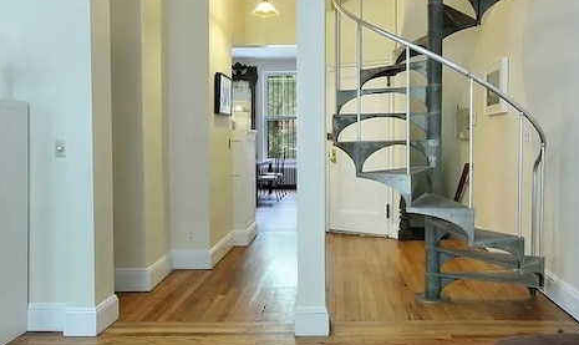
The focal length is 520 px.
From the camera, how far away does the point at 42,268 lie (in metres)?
3.14

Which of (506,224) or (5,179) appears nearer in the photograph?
(5,179)

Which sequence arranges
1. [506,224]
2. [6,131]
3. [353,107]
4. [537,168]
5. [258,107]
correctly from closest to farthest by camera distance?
[6,131] < [537,168] < [506,224] < [353,107] < [258,107]

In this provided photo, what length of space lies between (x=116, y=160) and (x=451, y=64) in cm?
249

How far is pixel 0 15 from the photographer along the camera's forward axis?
3.10 metres

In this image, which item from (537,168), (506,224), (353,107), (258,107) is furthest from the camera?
(258,107)

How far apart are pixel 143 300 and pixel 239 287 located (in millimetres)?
707

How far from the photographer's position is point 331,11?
20.4ft

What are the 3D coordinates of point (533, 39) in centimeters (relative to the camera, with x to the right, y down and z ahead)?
(183, -100, 380)

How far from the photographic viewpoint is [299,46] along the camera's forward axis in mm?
2944

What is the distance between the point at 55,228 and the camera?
3115 millimetres

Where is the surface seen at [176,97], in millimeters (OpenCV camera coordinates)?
(-973, -645, 4532)

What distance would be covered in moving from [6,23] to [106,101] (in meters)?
0.70

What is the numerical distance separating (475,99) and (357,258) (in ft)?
6.67

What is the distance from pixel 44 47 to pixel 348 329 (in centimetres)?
241

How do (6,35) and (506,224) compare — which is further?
(506,224)

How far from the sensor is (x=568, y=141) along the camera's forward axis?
129 inches

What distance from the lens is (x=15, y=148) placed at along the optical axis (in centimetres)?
301

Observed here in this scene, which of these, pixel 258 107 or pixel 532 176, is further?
pixel 258 107

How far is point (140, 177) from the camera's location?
156 inches

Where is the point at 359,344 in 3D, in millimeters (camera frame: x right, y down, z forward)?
(383, 938, 2854)

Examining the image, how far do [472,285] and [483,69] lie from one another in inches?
86.0

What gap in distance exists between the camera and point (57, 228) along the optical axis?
3.11 metres
